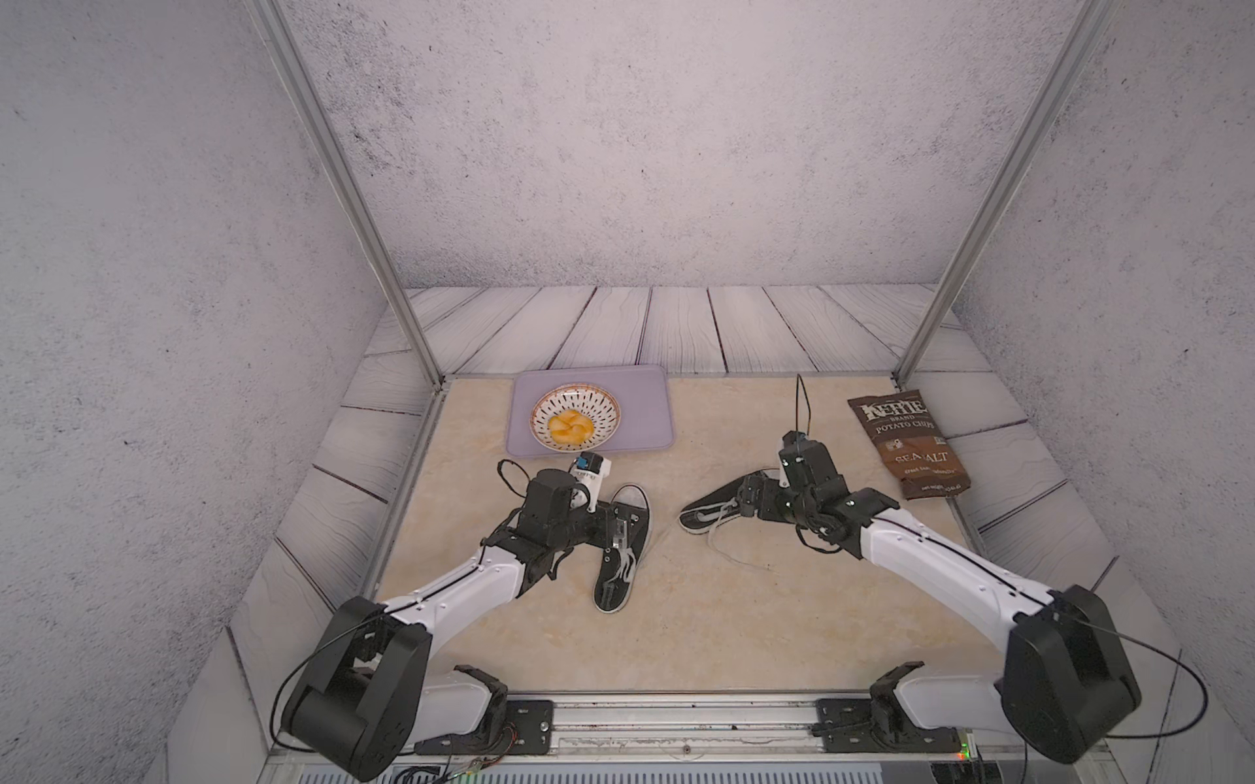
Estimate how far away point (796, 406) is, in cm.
67.3
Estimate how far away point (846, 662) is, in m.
0.809
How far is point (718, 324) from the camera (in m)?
1.148
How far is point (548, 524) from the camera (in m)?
0.674
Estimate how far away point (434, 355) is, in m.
1.219
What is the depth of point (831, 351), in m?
1.217
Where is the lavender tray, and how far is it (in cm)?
(556, 411), 114.5 cm
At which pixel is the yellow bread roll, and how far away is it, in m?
(570, 427), 1.081 m
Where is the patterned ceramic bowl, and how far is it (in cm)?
(574, 417), 110.4 cm
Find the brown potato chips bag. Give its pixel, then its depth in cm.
(901, 423), 109.7 cm
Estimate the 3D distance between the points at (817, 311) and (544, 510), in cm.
79.0
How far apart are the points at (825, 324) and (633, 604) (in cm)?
75.8
